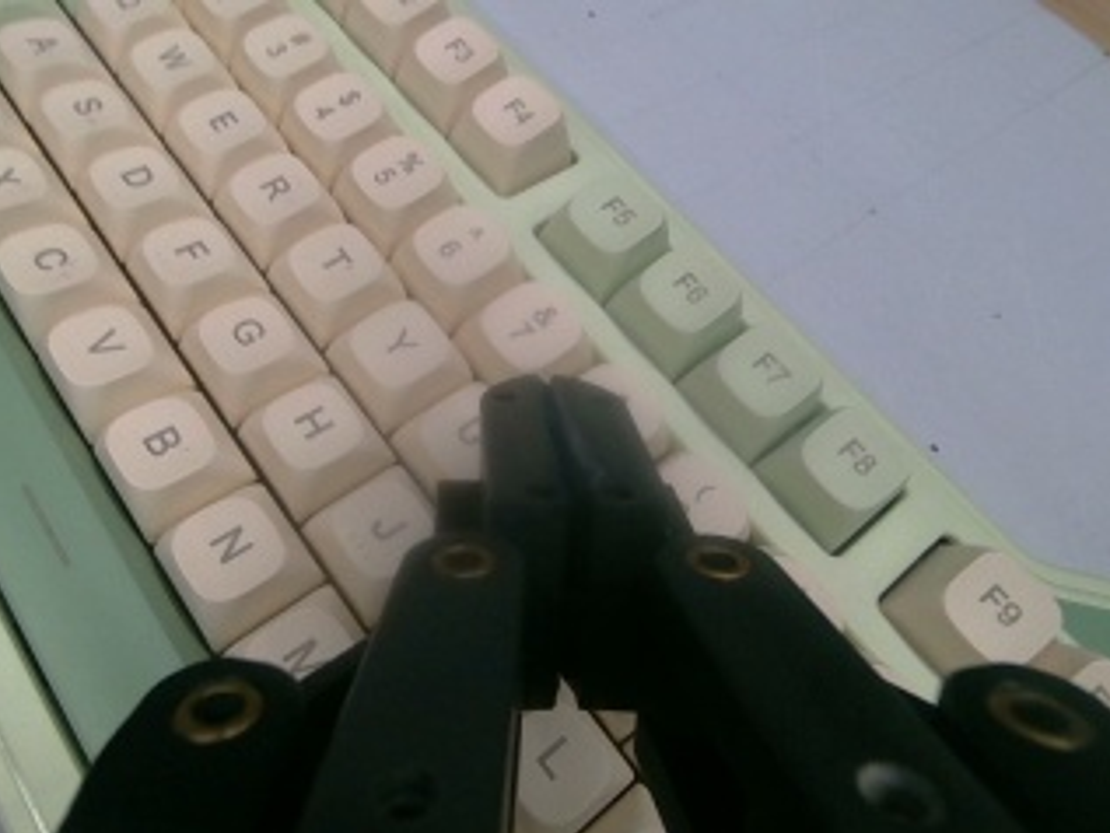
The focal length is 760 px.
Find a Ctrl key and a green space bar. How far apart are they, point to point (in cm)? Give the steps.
Ctrl key: pixel (971, 607), depth ≈ 10.9 cm
Green space bar: pixel (103, 624), depth ≈ 9.7 cm
Gap across the image ≈ 11.9 cm
Depth gap = 10.9 - 9.7 = 1.2 cm
Distance = sqrt(gap across the image^2 + depth gap^2) = sqrt(11.9^2 + 1.2^2) = 12.0 cm
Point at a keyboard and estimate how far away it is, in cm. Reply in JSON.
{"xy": [166, 243], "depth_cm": 12.3}
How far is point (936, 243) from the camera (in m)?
0.204
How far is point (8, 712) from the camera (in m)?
0.096
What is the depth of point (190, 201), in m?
0.130
